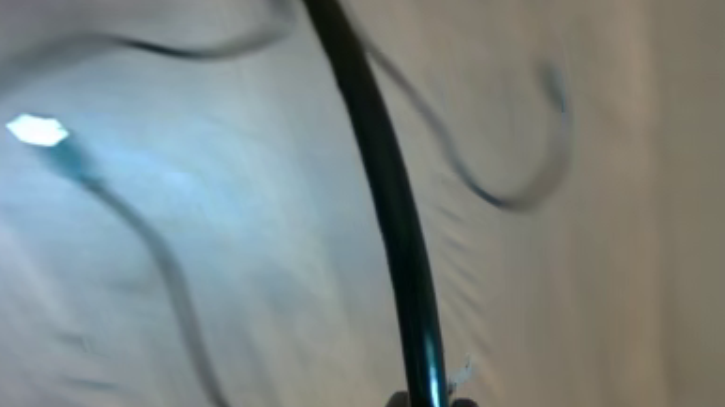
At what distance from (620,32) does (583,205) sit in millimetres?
167

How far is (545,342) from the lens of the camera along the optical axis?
0.60 meters

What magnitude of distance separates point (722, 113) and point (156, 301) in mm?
500

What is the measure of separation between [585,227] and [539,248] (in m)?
0.06

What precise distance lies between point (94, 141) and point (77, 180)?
25 millimetres

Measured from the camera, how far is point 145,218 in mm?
399

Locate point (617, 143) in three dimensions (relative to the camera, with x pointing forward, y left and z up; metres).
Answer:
(0.579, -0.252, 0.060)

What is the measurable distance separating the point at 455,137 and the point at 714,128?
0.26 m

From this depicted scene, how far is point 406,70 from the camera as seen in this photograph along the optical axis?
456mm

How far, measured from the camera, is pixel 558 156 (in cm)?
54.8

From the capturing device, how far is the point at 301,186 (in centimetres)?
44.1

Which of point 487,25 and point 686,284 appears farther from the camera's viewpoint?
point 686,284

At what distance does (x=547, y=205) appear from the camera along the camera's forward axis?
21.91 inches

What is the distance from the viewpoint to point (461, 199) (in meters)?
0.51

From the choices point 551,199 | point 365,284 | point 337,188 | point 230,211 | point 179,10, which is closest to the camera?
point 179,10

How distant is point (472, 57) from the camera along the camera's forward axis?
479mm

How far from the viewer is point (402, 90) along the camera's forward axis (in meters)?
0.46

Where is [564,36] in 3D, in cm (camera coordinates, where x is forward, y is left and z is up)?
(51.6, -17.6, 14.6)

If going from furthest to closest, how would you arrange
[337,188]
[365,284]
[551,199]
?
[551,199], [365,284], [337,188]

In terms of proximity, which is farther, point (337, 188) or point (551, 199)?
point (551, 199)

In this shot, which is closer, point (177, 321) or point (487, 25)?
point (177, 321)

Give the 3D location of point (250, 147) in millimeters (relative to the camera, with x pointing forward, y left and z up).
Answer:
(418, 72, 37)

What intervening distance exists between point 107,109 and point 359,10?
173 mm
